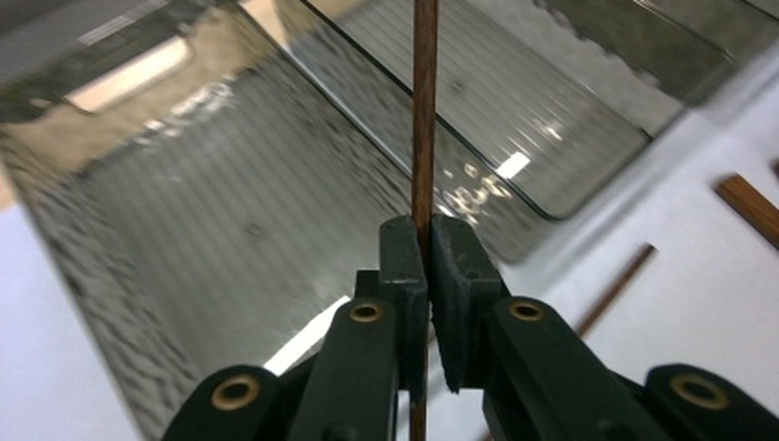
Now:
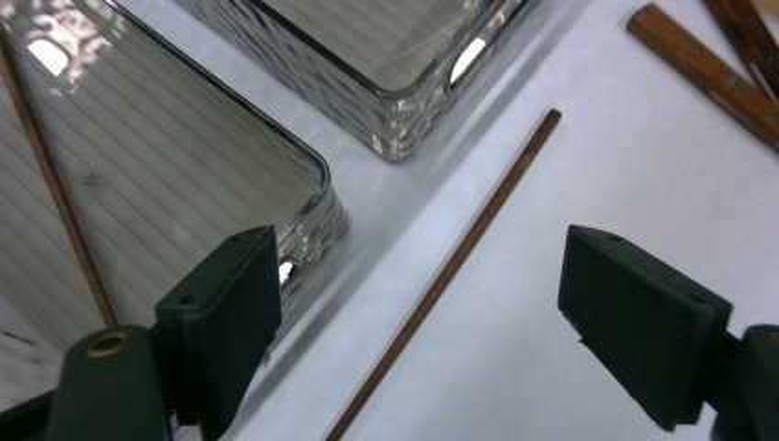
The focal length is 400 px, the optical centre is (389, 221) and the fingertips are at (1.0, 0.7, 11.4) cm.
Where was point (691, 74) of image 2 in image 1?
[770, 236]
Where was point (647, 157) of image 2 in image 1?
[731, 299]
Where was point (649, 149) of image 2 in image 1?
[733, 293]
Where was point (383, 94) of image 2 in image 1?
[544, 215]
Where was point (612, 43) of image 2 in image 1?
[701, 198]
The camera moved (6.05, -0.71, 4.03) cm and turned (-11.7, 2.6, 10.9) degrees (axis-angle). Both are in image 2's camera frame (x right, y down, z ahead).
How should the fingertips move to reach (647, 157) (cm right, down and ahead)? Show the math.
Same point in image 1: (731, 299)
Lens distortion: small
With the camera's turn undone = (731, 299) rotated by (11.7, -2.6, -10.9) degrees = (701, 154)
Parallax in x = 701 - 647 = 54 px
Pixels from centre = 701 - 389 = 312 px
Depth = (focal length · move right - pixels from centre · move ahead) / parallax = (400 · 6.05 - 312 · 4.03) / 54 = (2420 - 1257.36) / 54 = 1162.64 / 54 = 21.5 cm
Right of the camera = (x - centre x) · depth / focal length = (647 - 389) · 21.5 / 400 = 13.9 cm
Down from the camera = (y - centre y) · depth / focal length = (157 - 221) · 21.5 / 400 = -3.4 cm
Offset = (right, down, depth) - fingertips = (13.9, -3.4, 21.5) - (1.0, 0.7, 11.4) = (12.9, -4.1, 10.1) cm
Between the fingers? no
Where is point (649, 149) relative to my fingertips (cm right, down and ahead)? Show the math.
Same point in image 1: (733, 293)
Lens distortion: small
With the camera's turn undone = (733, 293) rotated by (11.7, -2.6, -10.9) degrees = (702, 148)
Parallax in x = 702 - 649 = 53 px
Pixels from centre = 702 - 389 = 313 px
Depth = (focal length · move right - pixels from centre · move ahead) / parallax = (400 · 6.05 - 313 · 4.03) / 53 = (2420 - 1261.39) / 53 = 1158.61 / 53 = 21.9 cm
Right of the camera ≈ 14.4 cm
Down from the camera ≈ -4.0 cm
Offset = (right, down, depth) - fingertips = (14.4, -4.0, 21.9) - (1.0, 0.7, 11.4) = (13.4, -4.7, 10.5) cm
Between the fingers? no
